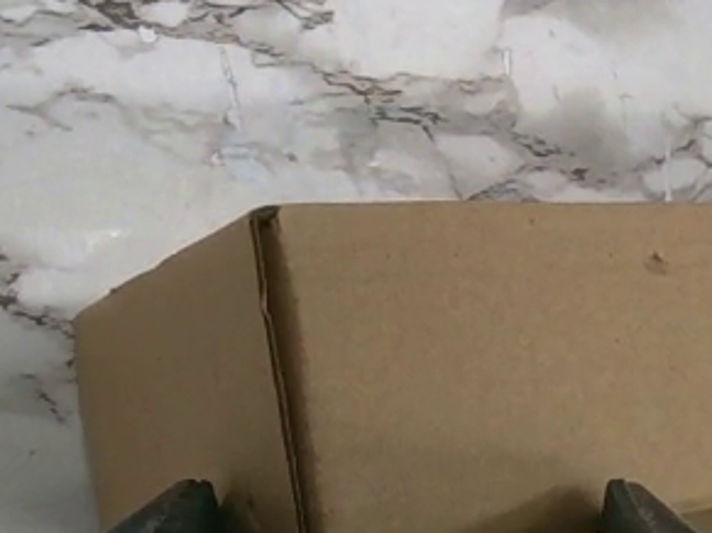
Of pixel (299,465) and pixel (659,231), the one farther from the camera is pixel (659,231).
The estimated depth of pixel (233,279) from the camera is 0.138 m.
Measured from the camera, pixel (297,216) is 0.134 m away.
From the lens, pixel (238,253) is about 0.136 m away.
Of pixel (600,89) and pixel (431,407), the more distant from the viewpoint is pixel (600,89).
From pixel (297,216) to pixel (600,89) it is 0.168 m.
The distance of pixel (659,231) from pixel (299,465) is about 0.070 m.
